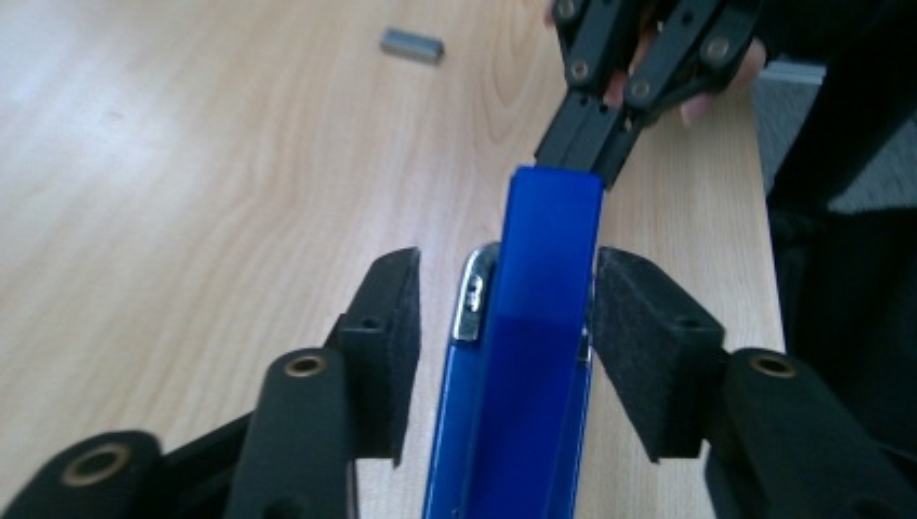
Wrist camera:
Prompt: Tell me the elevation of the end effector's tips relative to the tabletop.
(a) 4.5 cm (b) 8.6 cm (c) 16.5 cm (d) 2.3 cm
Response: b

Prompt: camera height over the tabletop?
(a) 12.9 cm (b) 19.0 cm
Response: b

